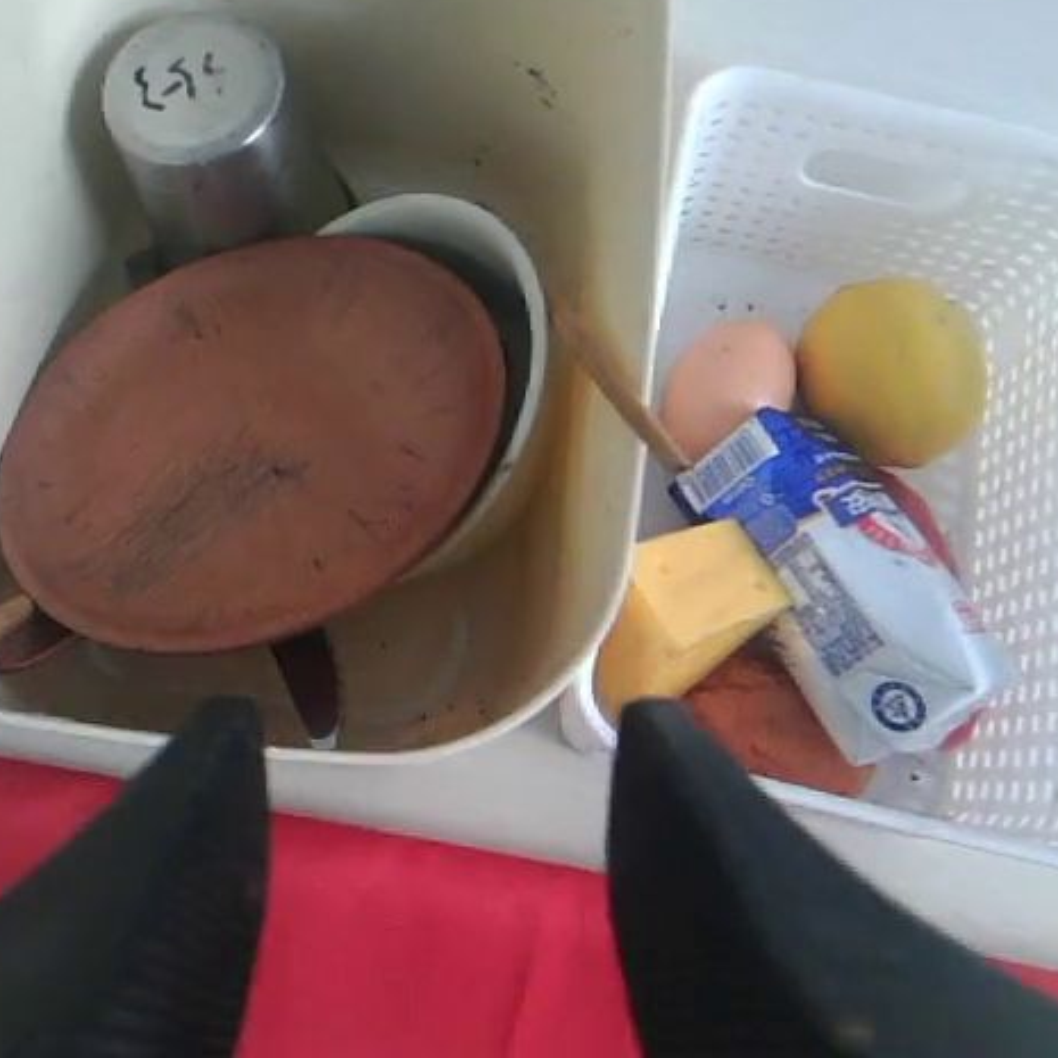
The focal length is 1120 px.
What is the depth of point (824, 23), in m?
0.329
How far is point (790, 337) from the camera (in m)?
0.407
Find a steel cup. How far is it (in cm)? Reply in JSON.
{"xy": [194, 114], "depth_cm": 32.9}
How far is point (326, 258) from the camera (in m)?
0.347
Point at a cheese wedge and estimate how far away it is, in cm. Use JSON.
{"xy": [690, 615], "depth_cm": 30.5}
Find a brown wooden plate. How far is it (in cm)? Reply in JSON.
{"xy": [253, 442], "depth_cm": 31.8}
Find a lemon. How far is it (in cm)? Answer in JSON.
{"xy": [893, 369], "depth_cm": 35.1}
